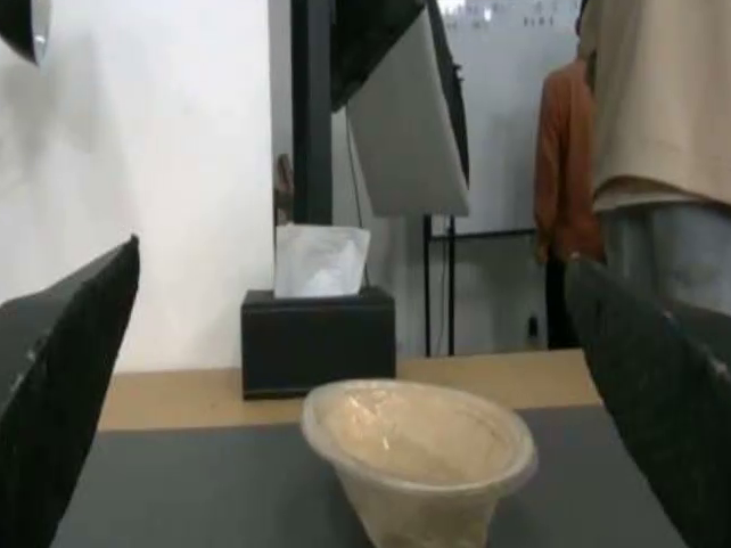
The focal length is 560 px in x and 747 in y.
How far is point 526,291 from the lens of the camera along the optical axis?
3.315 meters

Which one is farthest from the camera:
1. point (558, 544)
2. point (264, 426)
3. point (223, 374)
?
point (223, 374)

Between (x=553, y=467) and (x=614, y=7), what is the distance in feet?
3.483

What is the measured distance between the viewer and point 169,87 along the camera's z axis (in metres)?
0.820

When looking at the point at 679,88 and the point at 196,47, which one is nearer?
the point at 196,47

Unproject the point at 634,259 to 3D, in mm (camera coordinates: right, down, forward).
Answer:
(611, -26, 1333)

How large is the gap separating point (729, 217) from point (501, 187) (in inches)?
81.44

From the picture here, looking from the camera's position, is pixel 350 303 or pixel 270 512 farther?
pixel 350 303

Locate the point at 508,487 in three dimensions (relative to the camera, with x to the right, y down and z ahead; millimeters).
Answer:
(81, 91, 327)

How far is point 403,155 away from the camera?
2.049m

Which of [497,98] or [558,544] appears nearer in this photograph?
[558,544]

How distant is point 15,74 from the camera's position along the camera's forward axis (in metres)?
0.776

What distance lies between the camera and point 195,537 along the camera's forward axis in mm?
422

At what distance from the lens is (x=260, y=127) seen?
85.0 centimetres

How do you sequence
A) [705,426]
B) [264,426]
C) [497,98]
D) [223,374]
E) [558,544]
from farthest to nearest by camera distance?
[497,98]
[223,374]
[264,426]
[558,544]
[705,426]

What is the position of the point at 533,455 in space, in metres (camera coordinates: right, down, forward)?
(0.103, 0.084, 0.355)

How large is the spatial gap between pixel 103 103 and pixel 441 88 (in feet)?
4.078

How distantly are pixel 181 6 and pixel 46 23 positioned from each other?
0.207 metres

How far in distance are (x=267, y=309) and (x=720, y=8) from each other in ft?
3.241

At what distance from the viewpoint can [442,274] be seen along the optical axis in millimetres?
3129

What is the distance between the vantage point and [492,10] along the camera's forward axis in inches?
122.36

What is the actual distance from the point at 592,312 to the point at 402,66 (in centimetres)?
181.6

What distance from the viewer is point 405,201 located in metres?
2.155
